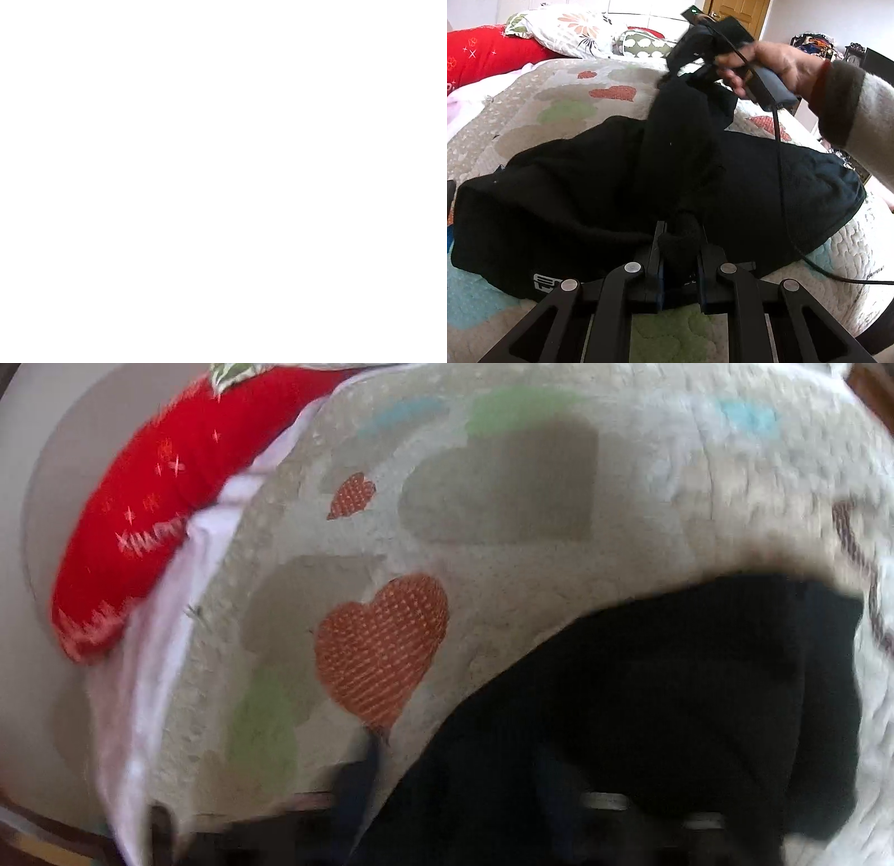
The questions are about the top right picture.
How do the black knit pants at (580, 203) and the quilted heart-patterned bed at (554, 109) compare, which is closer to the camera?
The black knit pants
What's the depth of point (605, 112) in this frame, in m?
0.284 m
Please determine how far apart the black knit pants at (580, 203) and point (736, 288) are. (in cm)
11.5 cm
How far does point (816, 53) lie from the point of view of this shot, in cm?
131.8 cm
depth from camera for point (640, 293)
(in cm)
6.6 cm
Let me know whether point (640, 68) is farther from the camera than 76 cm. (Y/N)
N
